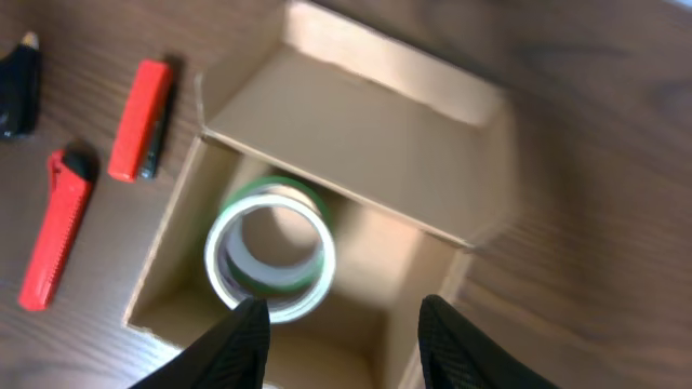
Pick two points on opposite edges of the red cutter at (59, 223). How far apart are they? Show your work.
Physical span ≈ 14.3 cm
Opposite edges: (41, 309), (76, 151)
Span in pixels = √((76 - 41)² + (309 - 151)²) = 162 px
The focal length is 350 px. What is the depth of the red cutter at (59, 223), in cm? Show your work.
Distance from the camera = focal length · physical span / span in pixels = 350 · 14.3 / 162 = 30.9 cm
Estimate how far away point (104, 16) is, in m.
0.317
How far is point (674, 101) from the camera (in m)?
0.338
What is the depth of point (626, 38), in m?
0.335
